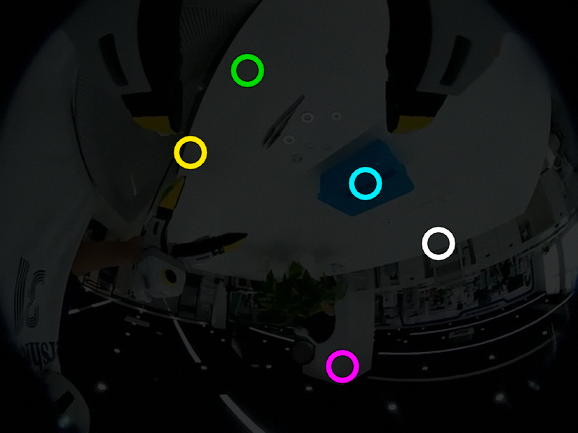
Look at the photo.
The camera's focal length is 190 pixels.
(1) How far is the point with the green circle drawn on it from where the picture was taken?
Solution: The camera is 19.4cm from the point with the green circle drawn on it.
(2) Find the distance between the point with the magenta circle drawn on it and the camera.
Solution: Looks like 237.8cm.
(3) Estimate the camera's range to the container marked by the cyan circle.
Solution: It's about 39.0cm away.
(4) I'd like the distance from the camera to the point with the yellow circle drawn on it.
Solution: Estimated at 33.5cm.
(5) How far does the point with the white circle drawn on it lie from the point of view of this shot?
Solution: The point with the white circle drawn on it sits about 71.0cm away.
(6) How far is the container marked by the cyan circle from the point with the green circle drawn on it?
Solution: That's roughly 32.1cm.
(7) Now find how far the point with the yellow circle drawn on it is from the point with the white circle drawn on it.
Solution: Somewhere around 104.9cm.
